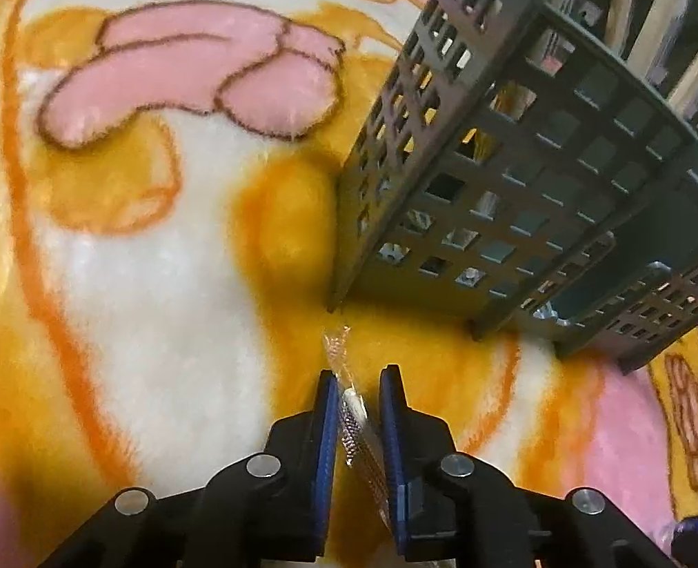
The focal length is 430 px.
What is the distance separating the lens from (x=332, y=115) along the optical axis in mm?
193

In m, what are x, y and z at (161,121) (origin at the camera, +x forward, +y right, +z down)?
(0.148, -0.075, -0.065)

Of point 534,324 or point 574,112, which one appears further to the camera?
point 534,324

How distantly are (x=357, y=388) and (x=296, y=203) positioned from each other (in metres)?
0.071

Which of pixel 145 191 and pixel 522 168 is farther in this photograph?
pixel 145 191

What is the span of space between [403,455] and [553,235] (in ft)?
0.247

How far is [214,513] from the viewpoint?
65 mm

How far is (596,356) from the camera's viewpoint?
183 millimetres

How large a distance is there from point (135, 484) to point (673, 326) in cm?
22.3

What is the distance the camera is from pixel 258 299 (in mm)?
127

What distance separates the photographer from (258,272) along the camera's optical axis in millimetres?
132

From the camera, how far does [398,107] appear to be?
0.116m

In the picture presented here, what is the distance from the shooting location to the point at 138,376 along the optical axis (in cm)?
10.0

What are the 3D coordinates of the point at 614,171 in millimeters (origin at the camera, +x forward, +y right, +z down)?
(90, 67, -29)

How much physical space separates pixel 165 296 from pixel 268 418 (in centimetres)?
4.6

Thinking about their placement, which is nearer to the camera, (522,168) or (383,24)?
(522,168)

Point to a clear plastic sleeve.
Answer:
(354, 419)

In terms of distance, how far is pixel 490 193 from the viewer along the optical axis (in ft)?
0.349
